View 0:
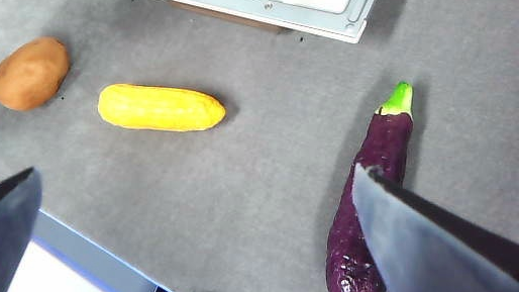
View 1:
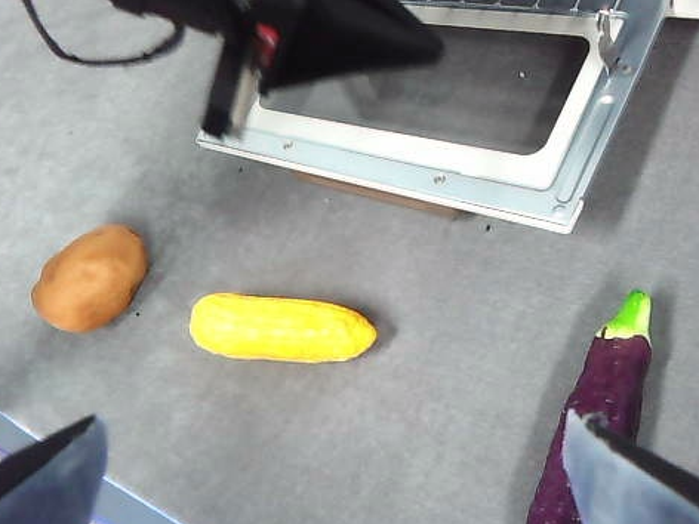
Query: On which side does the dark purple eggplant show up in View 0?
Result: right
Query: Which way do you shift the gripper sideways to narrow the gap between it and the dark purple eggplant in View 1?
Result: right
